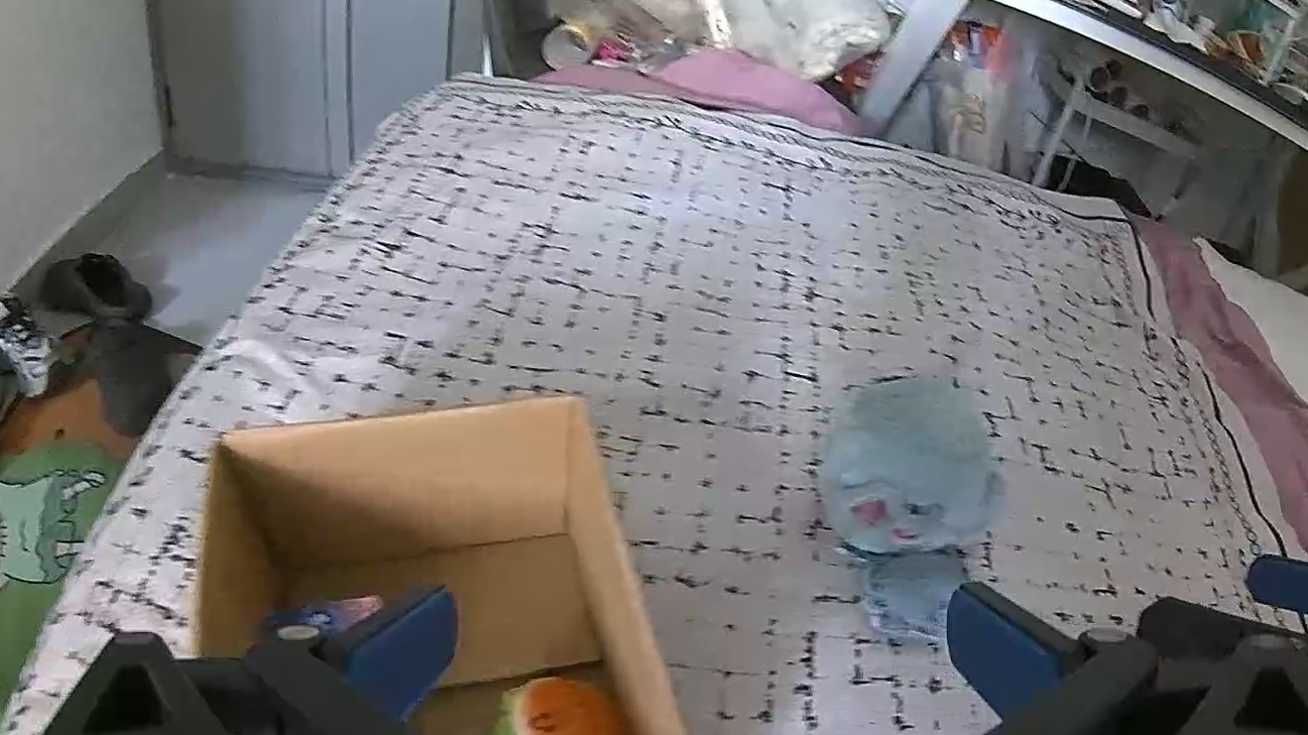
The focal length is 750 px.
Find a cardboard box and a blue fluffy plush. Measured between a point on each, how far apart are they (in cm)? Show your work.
Cardboard box: at (491, 503), depth ~ 31.9 cm
Blue fluffy plush: at (906, 467), depth ~ 34.3 cm
Offset in the image plane ~ 18.8 cm
Depth offset = 34.3 - 31.9 = 2.4 cm
Straight-line distance = sqrt(offset in the image plane**2 + depth offset**2) = sqrt(18.8**2 + 2.4**2) = 19.0 cm
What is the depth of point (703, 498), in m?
0.395
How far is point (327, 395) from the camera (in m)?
0.391
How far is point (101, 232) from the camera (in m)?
1.120
